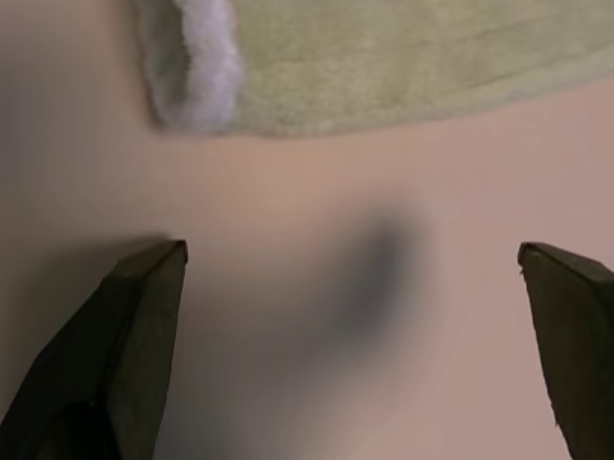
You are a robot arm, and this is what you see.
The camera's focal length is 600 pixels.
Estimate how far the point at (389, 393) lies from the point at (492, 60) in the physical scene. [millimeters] Estimated: 107 mm.
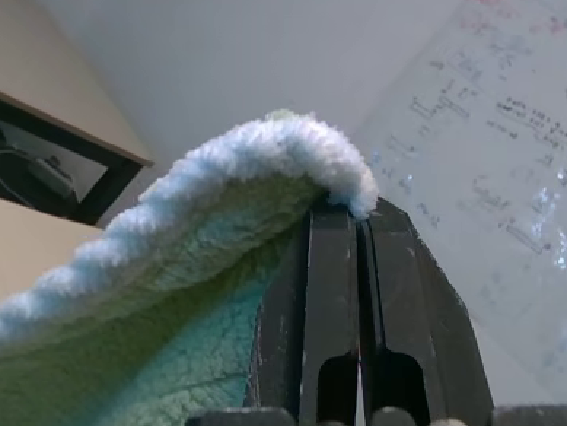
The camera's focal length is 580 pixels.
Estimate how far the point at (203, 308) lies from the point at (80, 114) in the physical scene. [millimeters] Estimated: 1320 mm.
